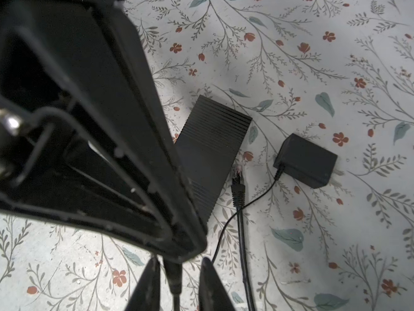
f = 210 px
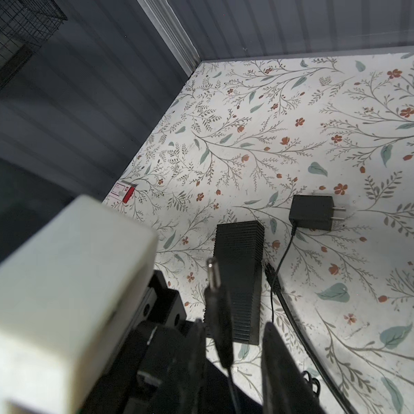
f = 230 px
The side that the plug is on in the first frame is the right.
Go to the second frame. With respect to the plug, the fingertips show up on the left side of the frame.
